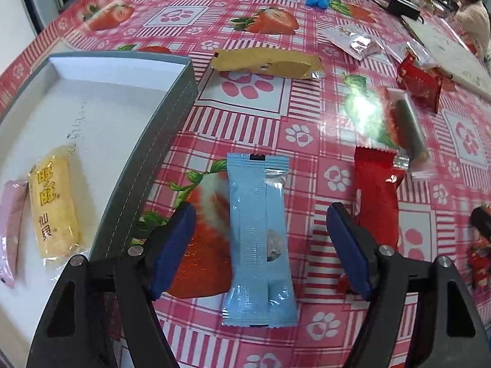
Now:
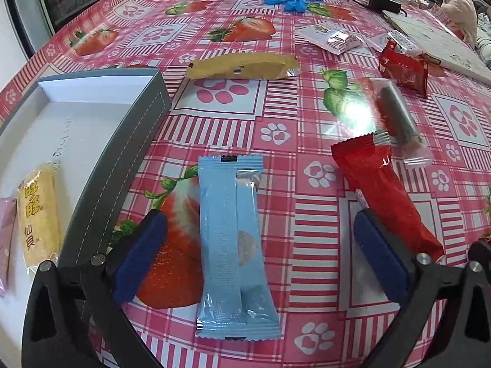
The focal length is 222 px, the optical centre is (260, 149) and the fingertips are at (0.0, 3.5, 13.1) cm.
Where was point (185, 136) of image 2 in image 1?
[211, 129]
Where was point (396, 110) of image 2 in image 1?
[408, 123]
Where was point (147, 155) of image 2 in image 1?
[172, 145]
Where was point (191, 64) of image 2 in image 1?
[215, 53]
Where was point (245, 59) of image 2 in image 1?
[272, 56]
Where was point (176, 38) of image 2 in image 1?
[197, 22]
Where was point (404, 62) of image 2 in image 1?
[420, 76]
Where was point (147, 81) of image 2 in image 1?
[178, 71]
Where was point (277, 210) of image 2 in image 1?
[298, 209]
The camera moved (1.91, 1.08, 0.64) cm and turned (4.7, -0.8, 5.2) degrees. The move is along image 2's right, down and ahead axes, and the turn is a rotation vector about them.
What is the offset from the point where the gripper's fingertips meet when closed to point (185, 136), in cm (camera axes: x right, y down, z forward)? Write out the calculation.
In image 1: (211, 129)
Lens distortion: small
With the camera's turn undone = (211, 129) rotated by (-4.7, 0.8, -5.2) degrees = (214, 152)
Parallax in x = 214 - 185 = 29 px
Pixels from centre = 214 - 260 = -46 px
Depth = (focal length * move right - pixels from centre * move ahead) / parallax = (222 * 1.91 - (-46) * 0.64) / 29 = (424.02 - (-29.44)) / 29 = 453.46 / 29 = 15.6 cm
Right of the camera ≈ -5.5 cm
Down from the camera ≈ -0.9 cm
From the fingertips = (right, down, depth) - fingertips = (-5.5, -0.9, 15.6) - (0.0, 3.5, 13.1) = (-5.5, -4.4, 2.5) cm
Is that point where the fingertips would close? no
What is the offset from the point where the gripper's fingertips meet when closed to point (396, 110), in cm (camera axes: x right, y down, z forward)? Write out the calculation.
In image 1: (408, 123)
Lens distortion: large, but it mostly cancels out here
With the camera's turn undone = (408, 123) rotated by (-4.7, 0.8, -5.2) degrees = (409, 128)
Parallax in y = 128 - 110 = 18 px
Pixels from centre = 128 - 149 = -21 px
Depth = (focal length * move down - pixels from centre * move ahead) / parallax = (222 * 1.08 - (-21) * 0.64) / 18 = (239.76 - (-13.44)) / 18 = 253.2 / 18 = 14.1 cm
Right of the camera ≈ 10.1 cm
Down from the camera ≈ -2.9 cm
From the fingertips = (right, down, depth) - fingertips = (10.1, -2.9, 14.1) - (0.0, 3.5, 13.1) = (10.1, -6.4, 1.0) cm
Is that point where the fingertips would close? no
